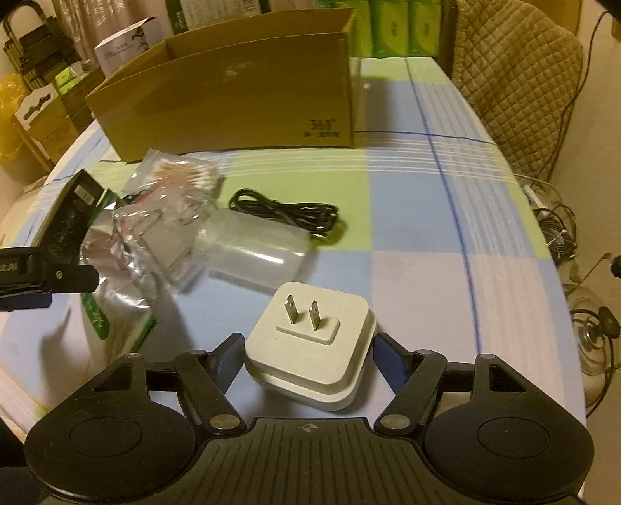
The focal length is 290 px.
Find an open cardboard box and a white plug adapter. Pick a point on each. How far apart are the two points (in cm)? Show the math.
Open cardboard box: at (240, 97), depth ≈ 24.9 cm
White plug adapter: at (314, 349), depth ≈ 12.3 cm
Difference across the image ≈ 21.9 cm
Depth difference = 24.9 − 12.3 = 12.6 cm
Distance = √(difference across the image² + depth difference²) = √(21.9² + 12.6²) = 25.3 cm
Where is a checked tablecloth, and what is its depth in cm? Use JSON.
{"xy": [426, 217], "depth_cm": 22.8}
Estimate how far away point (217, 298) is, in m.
0.209
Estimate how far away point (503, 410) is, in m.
0.053
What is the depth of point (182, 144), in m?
0.311
